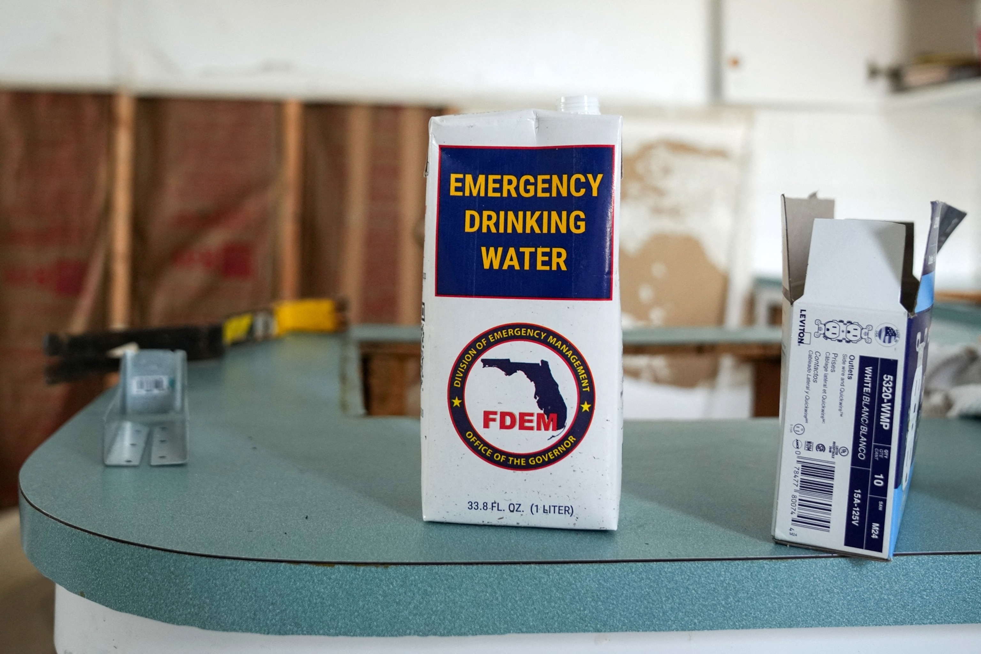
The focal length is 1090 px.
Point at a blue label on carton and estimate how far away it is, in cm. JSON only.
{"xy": [872, 453], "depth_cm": 50.2}
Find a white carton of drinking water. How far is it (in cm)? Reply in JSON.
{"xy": [521, 320], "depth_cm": 53.6}
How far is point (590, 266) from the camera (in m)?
0.528
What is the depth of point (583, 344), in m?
0.529
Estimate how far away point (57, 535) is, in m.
0.547
